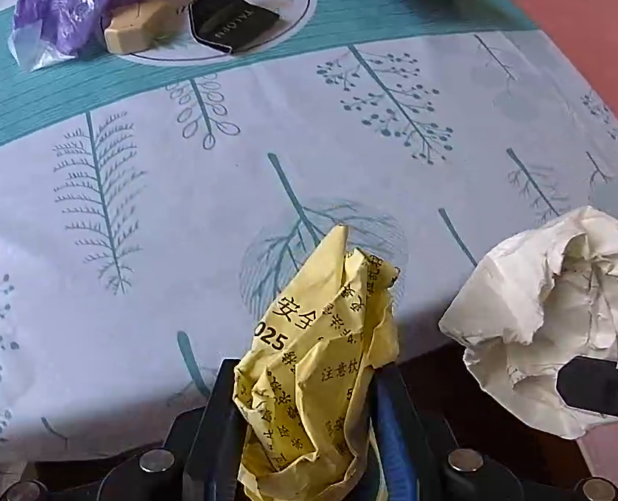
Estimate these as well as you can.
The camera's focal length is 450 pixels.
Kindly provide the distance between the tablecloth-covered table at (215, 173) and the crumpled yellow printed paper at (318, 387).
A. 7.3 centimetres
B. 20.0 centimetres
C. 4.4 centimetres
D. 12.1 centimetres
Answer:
B. 20.0 centimetres
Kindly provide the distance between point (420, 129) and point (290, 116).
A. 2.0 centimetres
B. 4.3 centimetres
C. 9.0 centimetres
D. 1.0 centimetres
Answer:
C. 9.0 centimetres
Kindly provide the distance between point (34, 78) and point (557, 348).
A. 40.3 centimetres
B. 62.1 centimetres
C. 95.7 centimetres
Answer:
A. 40.3 centimetres
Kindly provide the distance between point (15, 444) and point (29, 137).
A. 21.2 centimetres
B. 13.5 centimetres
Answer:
A. 21.2 centimetres
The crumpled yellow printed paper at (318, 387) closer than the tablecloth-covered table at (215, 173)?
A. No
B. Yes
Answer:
B. Yes
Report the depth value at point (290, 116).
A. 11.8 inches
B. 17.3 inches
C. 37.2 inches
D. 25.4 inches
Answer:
A. 11.8 inches
